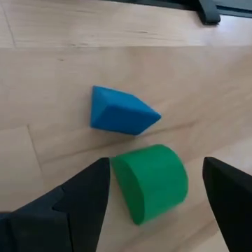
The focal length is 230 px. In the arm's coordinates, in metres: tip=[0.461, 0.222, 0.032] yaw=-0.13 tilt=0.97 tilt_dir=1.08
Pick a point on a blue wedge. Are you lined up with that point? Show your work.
Blue wedge: pixel (120, 113)
Going straight down, the gripper lands at: (152, 167)
Error right in the image ~ -0.020 m
Error up in the image ~ 0.025 m
Image right, in the arm's axes = (cos(yaw), sin(yaw)) = (cos(-0.13), sin(-0.13)) = (0.992, -0.130)
Image up, in the arm's axes = (-sin(yaw), cos(yaw)) = (0.130, 0.992)
Move = error right * image right + error up * image up = -0.020 * (0.992, -0.130) + 0.025 * (0.130, 0.992) = (-0.017, 0.027) m
Goal = tip + move = (0.461, 0.222) + (-0.017, 0.027) = (0.444, 0.249) m
Length of the move = sqrt((-0.017)**2 + 0.027**2) = 0.032 m
Lined up (within 0.02 m)? 0.032 >= 0.02, so no
